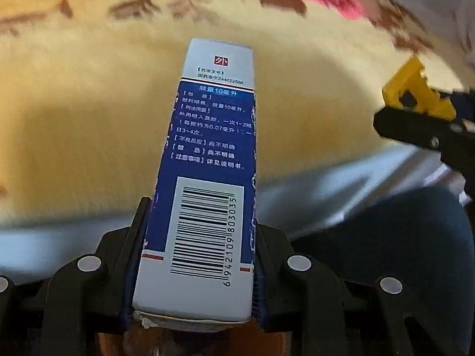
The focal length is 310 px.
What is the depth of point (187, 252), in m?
0.08
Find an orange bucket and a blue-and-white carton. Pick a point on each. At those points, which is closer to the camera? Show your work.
Orange bucket: at (253, 353), depth ≈ 37.3 cm
Blue-and-white carton: at (197, 257), depth ≈ 7.5 cm
Depths: 7.5 < 37.3
Closer: blue-and-white carton
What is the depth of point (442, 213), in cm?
29.1
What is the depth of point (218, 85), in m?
0.12
